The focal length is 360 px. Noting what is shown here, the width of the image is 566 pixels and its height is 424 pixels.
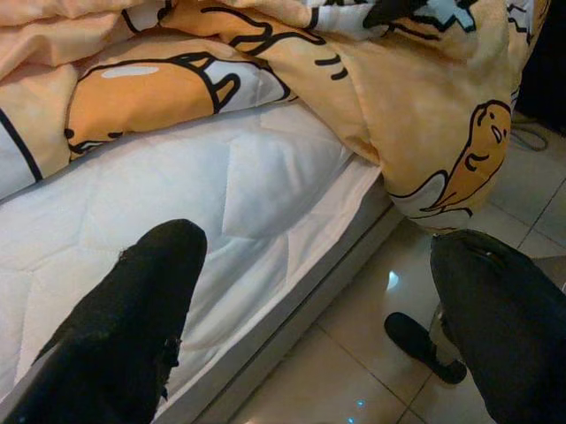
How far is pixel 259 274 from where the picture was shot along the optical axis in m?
0.356

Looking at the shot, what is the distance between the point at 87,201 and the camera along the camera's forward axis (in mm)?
298

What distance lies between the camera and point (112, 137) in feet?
1.012

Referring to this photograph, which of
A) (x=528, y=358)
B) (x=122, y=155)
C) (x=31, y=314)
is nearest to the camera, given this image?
(x=528, y=358)

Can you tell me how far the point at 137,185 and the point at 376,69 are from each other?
0.229 metres

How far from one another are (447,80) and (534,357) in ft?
1.135

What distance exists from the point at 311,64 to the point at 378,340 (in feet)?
2.237

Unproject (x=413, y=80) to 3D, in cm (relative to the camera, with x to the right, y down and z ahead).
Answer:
(11.8, -12.4, 33.4)

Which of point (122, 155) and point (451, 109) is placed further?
point (451, 109)

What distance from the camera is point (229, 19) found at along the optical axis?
0.983 ft

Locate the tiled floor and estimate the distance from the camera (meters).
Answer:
(371, 370), 0.792 meters

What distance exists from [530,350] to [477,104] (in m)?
0.385

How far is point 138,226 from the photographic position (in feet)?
0.969

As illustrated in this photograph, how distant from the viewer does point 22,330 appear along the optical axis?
27.0cm

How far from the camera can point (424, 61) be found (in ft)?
1.104

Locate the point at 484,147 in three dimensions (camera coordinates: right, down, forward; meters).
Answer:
(0.235, -0.080, 0.428)

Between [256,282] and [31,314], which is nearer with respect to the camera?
[31,314]

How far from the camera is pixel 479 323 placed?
0.079 meters
